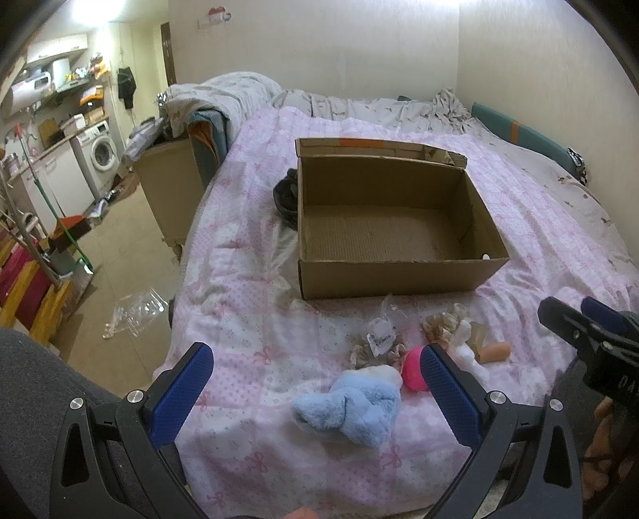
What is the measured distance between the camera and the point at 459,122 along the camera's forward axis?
1.150 m

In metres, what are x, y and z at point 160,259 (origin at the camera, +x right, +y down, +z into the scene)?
(-0.819, -0.064, 1.103)

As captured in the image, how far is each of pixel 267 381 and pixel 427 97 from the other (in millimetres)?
2028

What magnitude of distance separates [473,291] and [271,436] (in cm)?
33.6

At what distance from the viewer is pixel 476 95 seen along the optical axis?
1110mm

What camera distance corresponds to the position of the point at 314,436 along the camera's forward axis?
18.8cm

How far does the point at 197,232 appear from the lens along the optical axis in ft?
1.427

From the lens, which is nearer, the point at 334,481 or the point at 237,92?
the point at 334,481

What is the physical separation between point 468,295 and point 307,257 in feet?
0.825

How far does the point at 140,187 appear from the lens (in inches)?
70.79

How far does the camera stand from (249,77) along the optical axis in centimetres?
93.2

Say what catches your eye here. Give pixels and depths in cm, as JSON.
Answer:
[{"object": "blue plush toy", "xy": [354, 409], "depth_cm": 16.1}, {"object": "empty cardboard box", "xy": [399, 275], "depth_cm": 27.5}]

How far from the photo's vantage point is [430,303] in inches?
12.09

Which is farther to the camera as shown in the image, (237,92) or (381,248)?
(237,92)

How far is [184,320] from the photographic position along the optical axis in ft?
1.020

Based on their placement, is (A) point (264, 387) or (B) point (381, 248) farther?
(B) point (381, 248)

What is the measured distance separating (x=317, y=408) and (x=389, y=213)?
13.68 inches

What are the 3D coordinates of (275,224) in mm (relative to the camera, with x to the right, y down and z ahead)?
(-73, -84, 430)
